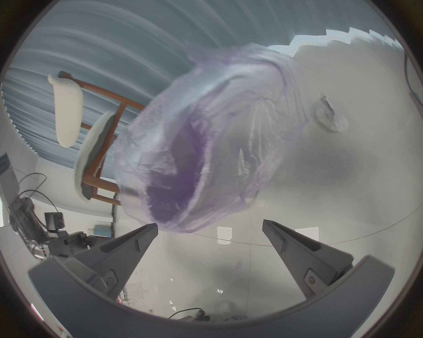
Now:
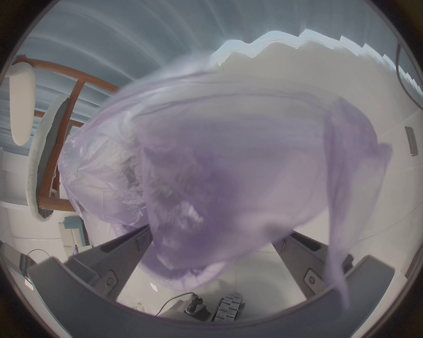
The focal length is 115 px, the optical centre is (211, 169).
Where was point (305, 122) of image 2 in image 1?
[303, 115]
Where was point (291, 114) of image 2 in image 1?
[290, 112]
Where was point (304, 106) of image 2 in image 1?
[300, 102]
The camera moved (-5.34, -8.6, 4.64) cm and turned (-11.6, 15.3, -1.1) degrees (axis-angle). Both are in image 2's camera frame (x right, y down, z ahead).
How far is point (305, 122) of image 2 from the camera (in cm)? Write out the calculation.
Match in image 1: (303, 115)
Lens distortion: too large to triangulate
Depth ≈ 24.6 cm
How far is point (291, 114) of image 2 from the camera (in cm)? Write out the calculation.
Match in image 1: (290, 112)
Lens distortion: too large to triangulate
Depth ≈ 26.6 cm
